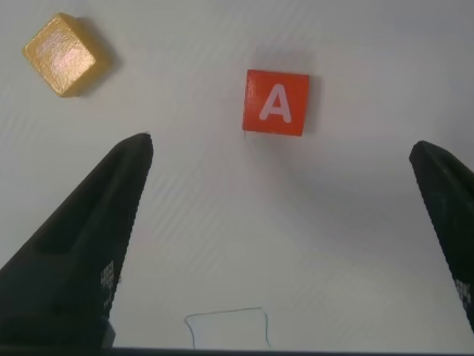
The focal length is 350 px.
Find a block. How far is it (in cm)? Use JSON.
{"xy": [276, 102], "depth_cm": 17.0}
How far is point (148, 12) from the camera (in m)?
0.18
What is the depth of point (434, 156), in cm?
11.1
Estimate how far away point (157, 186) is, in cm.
20.0
